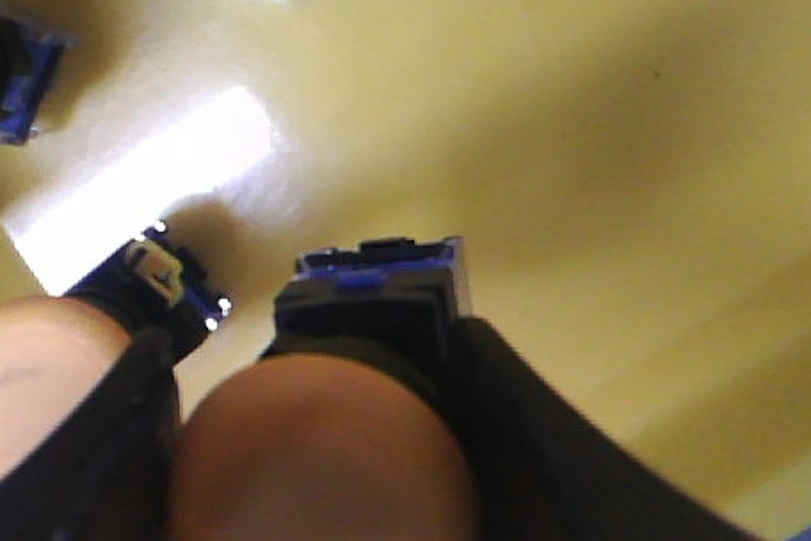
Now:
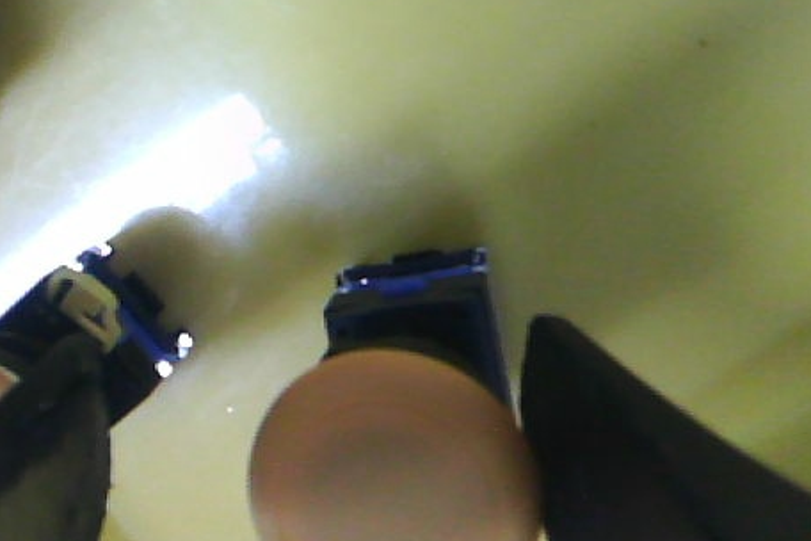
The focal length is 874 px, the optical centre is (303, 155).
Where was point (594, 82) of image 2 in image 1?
[567, 108]
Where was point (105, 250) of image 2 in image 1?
[161, 227]
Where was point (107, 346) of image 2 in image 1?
[171, 302]
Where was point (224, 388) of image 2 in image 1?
[253, 346]
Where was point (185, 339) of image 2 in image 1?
[225, 302]
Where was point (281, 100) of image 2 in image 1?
[310, 111]
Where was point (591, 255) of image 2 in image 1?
[558, 248]
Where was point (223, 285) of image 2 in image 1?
[255, 261]
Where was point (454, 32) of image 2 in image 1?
[454, 62]
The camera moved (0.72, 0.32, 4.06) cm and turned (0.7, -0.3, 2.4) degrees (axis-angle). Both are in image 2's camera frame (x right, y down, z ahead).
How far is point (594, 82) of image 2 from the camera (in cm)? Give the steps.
In image 1: (567, 108)
Lens distortion: small
Corrected for the turn = (567, 108) rotated by (-0.7, 0.3, -2.4) degrees = (570, 108)
Shift in y = 108 - 82 = 26 px
Pixels from centre = 108 - 155 = -47 px
Depth = (focal length * move down - pixels from centre * move ahead) / shift = (874 * 0.32 - (-47) * 4.06) / 26 = (279.68 - (-190.82)) / 26 = 470.5 / 26 = 18.1 cm
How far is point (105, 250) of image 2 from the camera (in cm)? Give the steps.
In image 1: (161, 227)
Lens distortion: small
Corrected for the turn = (161, 227) rotated by (-0.7, 0.3, -2.4) degrees = (169, 243)
Shift in x = 169 - 105 = 64 px
Pixels from centre = 169 - 303 = -134 px
Depth = (focal length * move right - pixels from centre * move ahead) / shift = (874 * 0.72 - (-134) * 4.06) / 64 = (629.28 - (-544.04)) / 64 = 1173.32 / 64 = 18.3 cm
